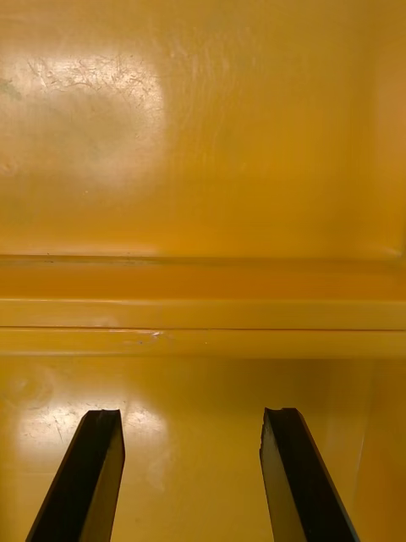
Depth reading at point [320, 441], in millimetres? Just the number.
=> 253
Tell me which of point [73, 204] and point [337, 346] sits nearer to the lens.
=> point [337, 346]
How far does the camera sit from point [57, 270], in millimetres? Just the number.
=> 194
